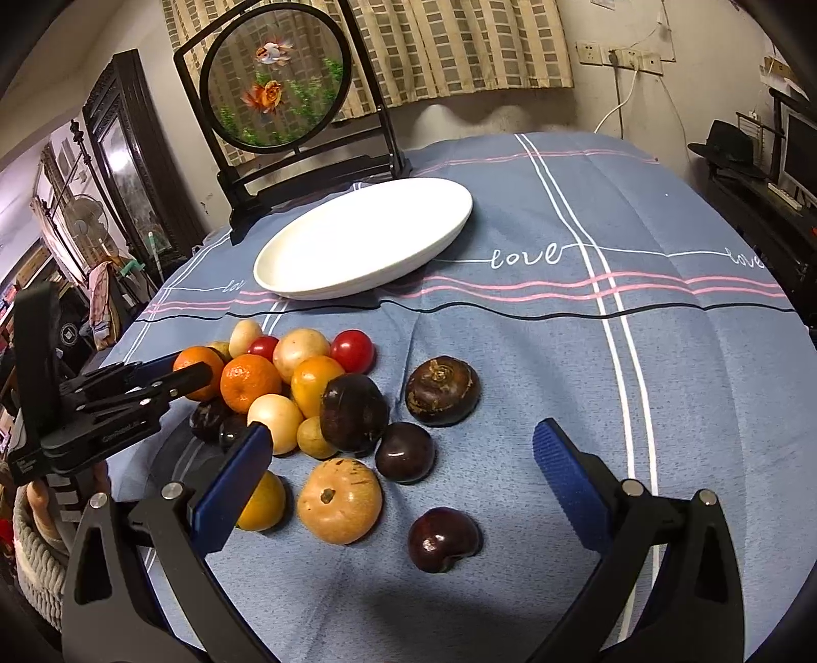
Q: Am I right that the dark fruit at 405,452 is wider than 3 inches?
A: nope
Q: Which is at a greater distance from the camera, the tan round fruit at 340,500 or the plate? Reply in plain English.
A: The plate is further away.
Q: Is the dark fruit at 405,452 or is the dark plum the farther one from the camera? Reply in plain English.
A: The dark fruit sits farther back.
Q: Next, the distance between the dark fruit at 405,452 and the plate at 365,237. Use inches. Reply in plain English.
A: Somewhere around 10.9 inches.
